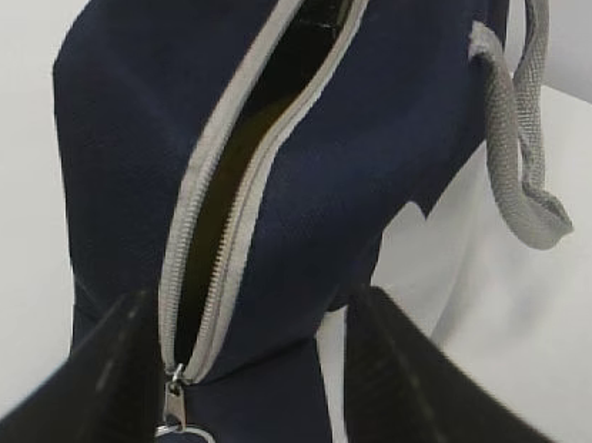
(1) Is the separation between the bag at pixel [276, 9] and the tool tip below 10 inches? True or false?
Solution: true
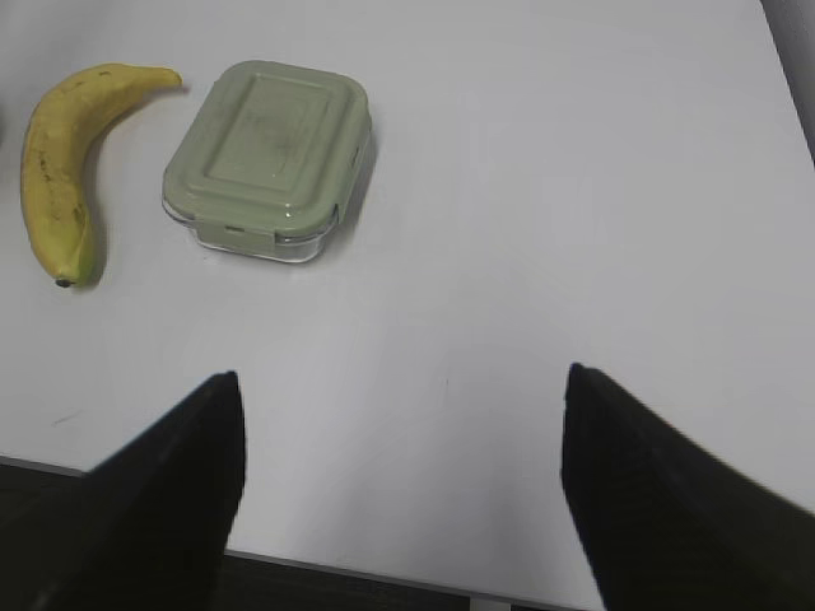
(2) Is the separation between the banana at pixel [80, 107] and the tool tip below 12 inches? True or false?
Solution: false
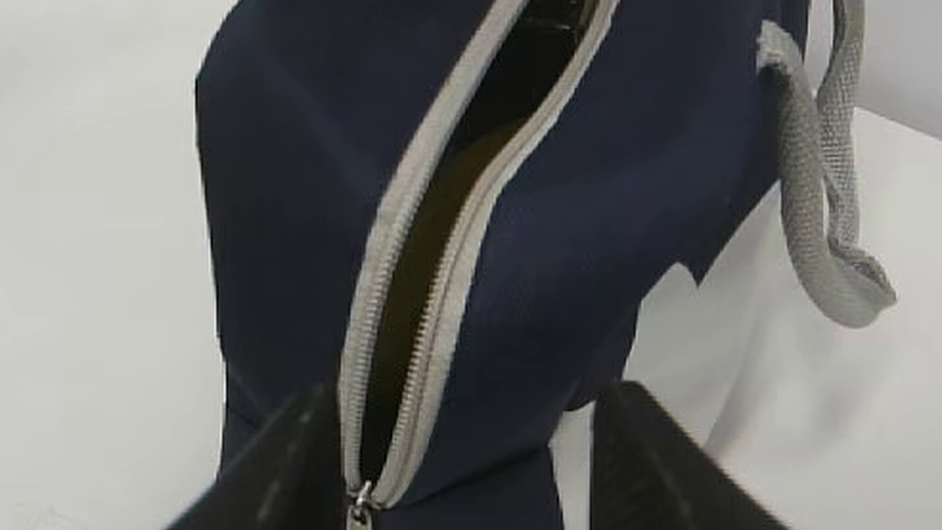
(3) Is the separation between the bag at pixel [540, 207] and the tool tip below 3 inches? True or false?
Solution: false
